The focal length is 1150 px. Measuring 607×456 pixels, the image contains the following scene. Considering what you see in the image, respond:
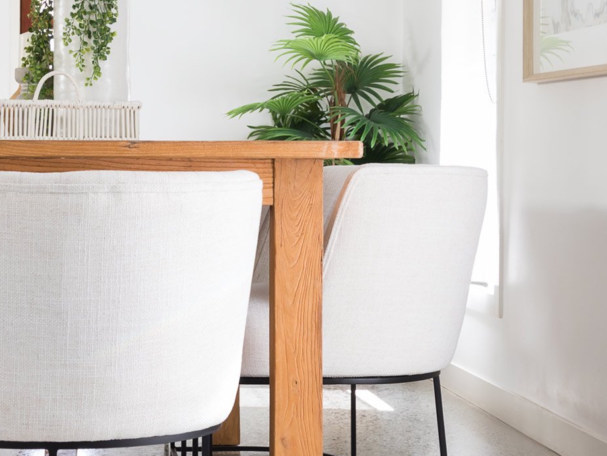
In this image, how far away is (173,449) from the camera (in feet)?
10.6

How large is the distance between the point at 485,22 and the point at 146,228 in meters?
2.82

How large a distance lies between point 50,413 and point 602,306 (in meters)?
1.94

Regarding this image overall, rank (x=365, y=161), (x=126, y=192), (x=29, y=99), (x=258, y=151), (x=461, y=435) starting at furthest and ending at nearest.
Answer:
1. (x=365, y=161)
2. (x=461, y=435)
3. (x=29, y=99)
4. (x=258, y=151)
5. (x=126, y=192)

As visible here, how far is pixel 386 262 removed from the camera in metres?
2.23

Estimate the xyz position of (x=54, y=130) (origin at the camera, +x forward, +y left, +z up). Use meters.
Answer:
(2.62, 0.57, 0.22)

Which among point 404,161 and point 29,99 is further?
point 404,161

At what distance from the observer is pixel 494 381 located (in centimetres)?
393

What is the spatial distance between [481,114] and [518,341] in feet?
2.98

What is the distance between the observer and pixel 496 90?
3.95 meters

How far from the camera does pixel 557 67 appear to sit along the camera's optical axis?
11.0 feet

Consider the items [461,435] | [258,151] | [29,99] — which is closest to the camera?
[258,151]

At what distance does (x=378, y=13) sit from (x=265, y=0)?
0.49 metres

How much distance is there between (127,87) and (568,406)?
60.4 inches

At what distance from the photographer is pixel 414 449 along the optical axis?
11.1ft

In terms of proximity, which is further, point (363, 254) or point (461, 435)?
point (461, 435)

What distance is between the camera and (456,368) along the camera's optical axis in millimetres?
4335

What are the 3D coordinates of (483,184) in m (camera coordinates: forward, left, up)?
(2.33, -0.35, 0.09)

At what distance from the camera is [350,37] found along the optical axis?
483 cm

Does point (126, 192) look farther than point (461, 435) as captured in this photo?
No

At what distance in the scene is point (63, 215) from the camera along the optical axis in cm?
150

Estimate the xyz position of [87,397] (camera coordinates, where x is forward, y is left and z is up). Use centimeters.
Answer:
(156, 30, -23)

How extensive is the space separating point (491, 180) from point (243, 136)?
1.36 metres
